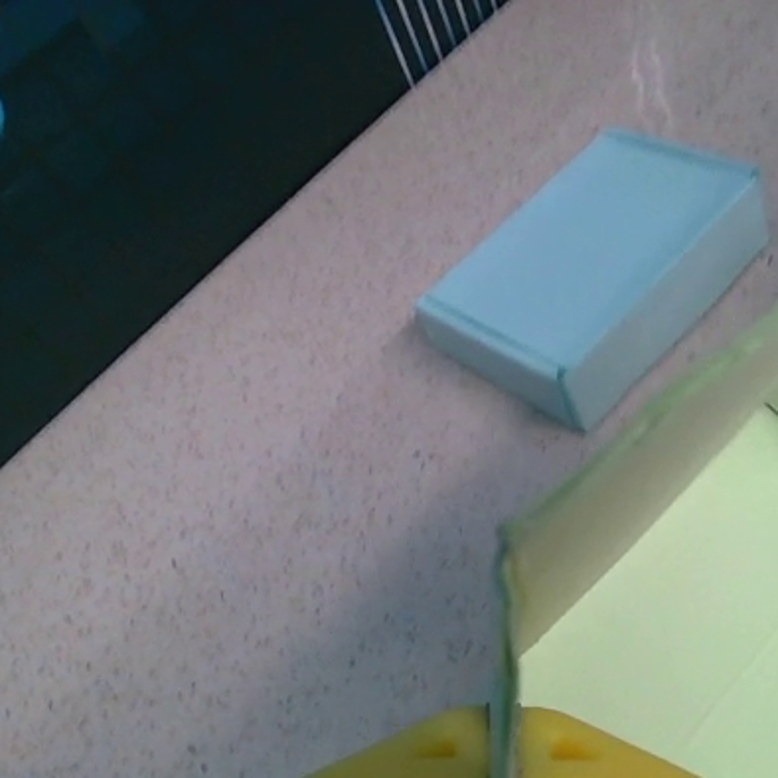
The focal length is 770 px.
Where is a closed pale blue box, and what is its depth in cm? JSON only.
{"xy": [593, 269], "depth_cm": 36.9}
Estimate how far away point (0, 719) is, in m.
0.37
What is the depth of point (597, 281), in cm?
36.3
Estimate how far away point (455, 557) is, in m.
0.35
